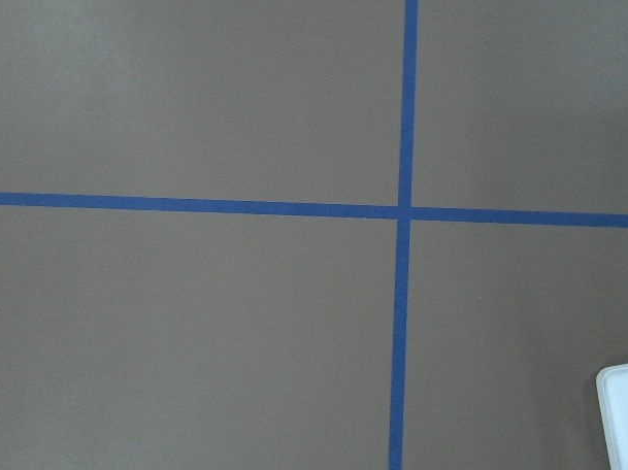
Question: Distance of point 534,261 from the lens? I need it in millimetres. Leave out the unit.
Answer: 357

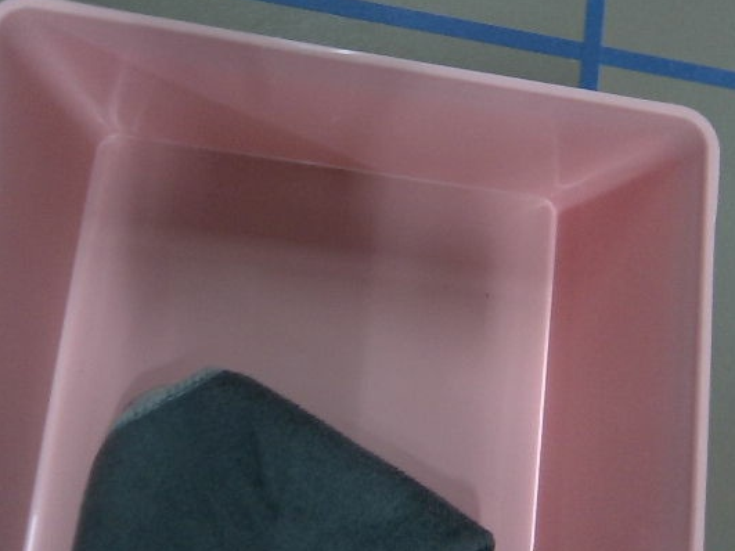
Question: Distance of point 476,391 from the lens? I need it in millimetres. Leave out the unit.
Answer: 307

